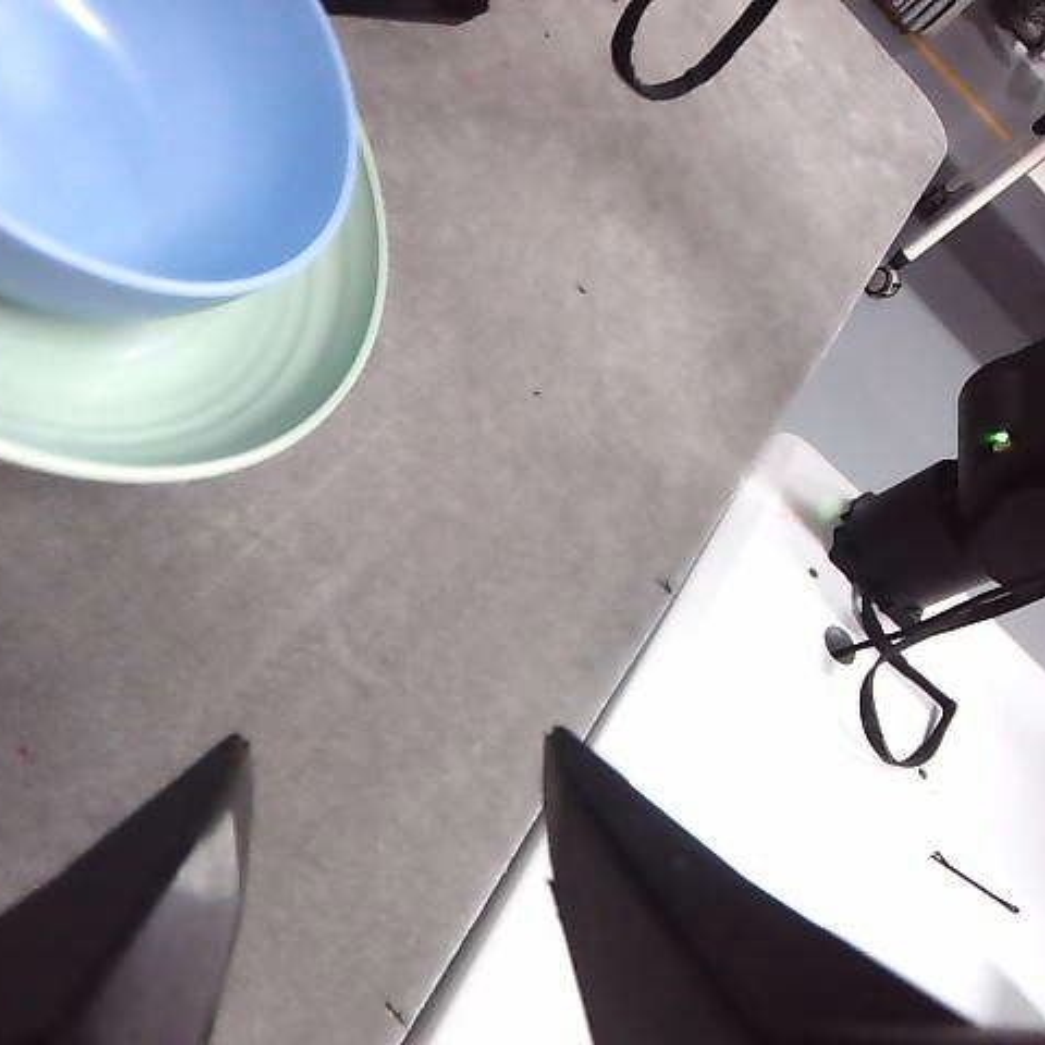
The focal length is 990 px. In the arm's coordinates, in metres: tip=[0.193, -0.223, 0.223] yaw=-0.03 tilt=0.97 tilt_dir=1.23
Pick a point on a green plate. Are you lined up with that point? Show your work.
Green plate: pixel (123, 395)
Going straight down, the gripper lands at: (117, 967)
Gap right in the picture ≈ -0.030 m
Gap up in the picture ≈ 0.166 m
Picture right, in the arm's axes = (cos(yaw), sin(yaw)) = (cos(-0.03), sin(-0.03)) = (1.000, -0.030)
Picture up, in the arm's axes = (-sin(yaw), cos(yaw)) = (0.030, 1.000)
Move = gap right · picture right + gap up · picture up = -0.030 · (1.000, -0.030) + 0.166 · (0.030, 1.000) = (-0.025, 0.167) m
Target = tip + move = (0.193, -0.223) + (-0.025, 0.167) = (0.168, -0.056) m
Distance to move = √((-0.025)² + 0.167²) = 0.169 m
Lined up (within 0.02 m)? 0.169 ≥ 0.02, so no
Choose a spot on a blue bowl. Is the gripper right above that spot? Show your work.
Blue bowl: pixel (83, 129)
Going straight down, the gripper lands at: (117, 967)
Gap right in the picture ≈ -0.058 m
Gap up in the picture ≈ 0.229 m
Picture right, in the arm's axes = (cos(yaw), sin(yaw)) = (cos(-0.03), sin(-0.03)) = (1.000, -0.030)
Picture up, in the arm's axes = (-sin(yaw), cos(yaw)) = (0.030, 1.000)
Move = gap right · picture right + gap up · picture up = -0.058 · (1.000, -0.030) + 0.229 · (0.030, 1.000) = (-0.051, 0.231) m
Target = tip + move = (0.193, -0.223) + (-0.051, 0.231) = (0.142, 0.008) m
Distance to move = √((-0.051)² + 0.231²) = 0.237 m
Lined up (within 0.02 m)? 0.237 ≥ 0.02, so no
